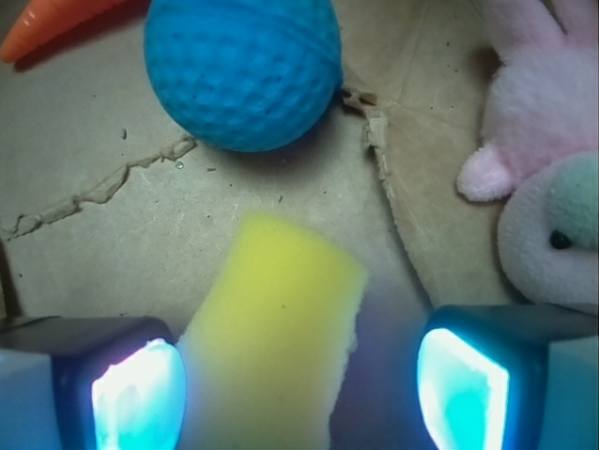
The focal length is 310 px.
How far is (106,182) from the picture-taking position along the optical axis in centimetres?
7.8

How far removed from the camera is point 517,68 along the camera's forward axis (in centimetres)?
6.9

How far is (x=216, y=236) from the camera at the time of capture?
0.261 feet

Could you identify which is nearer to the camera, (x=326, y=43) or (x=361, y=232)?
(x=326, y=43)

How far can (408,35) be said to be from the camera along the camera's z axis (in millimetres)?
86

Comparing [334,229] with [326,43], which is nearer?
[326,43]

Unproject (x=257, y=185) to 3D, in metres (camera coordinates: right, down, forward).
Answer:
(-0.011, -0.010, 0.082)

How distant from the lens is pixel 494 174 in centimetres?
7.5

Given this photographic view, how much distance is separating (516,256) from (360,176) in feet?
0.14

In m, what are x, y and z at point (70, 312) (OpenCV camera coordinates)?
(-0.059, 0.023, 0.074)

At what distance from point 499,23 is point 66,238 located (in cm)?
12.0

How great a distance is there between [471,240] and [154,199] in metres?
0.08

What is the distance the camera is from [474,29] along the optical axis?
0.287 feet

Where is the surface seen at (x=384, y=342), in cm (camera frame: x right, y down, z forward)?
(2.2, 3.0, 7.9)

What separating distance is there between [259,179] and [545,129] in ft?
0.22

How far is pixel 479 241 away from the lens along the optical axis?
8.1cm

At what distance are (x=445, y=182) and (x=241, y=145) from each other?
0.06 m

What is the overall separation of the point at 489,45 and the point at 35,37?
129 millimetres

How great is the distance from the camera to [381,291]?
80mm

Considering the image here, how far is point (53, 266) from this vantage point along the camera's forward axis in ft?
0.25

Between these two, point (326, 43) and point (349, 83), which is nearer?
point (326, 43)
